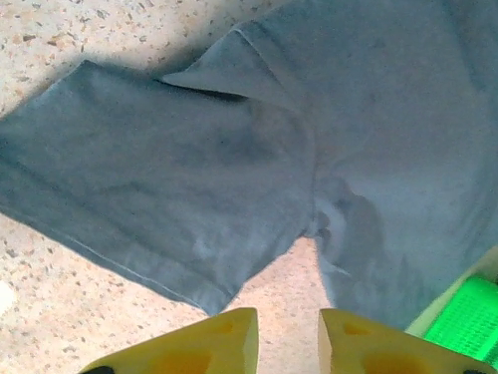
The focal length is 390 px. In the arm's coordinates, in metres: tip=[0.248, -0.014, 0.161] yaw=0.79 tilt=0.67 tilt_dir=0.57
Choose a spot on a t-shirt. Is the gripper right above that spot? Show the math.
T-shirt: pixel (392, 115)
Going straight down, the gripper lands at: (106, 119)
Gap right in the image: about 0.208 m
Gap up in the image: about -0.050 m
Image right, in the arm's axes = (cos(yaw), sin(yaw)) = (cos(0.79), sin(0.79)) = (0.704, 0.710)
Image up, in the arm's axes = (-sin(yaw), cos(yaw)) = (-0.710, 0.704)
Move = gap right * image right + gap up * image up = 0.208 * (0.704, 0.710) + (-0.050) * (-0.710, 0.704) = (0.182, 0.112) m
New position = tip + move = (0.248, -0.014) + (0.182, 0.112) = (0.430, 0.098) m
Length of the move = sqrt(0.182^2 + 0.112^2) = 0.214 m
Lined up (within 0.02 m)? 0.214 >= 0.02, so no
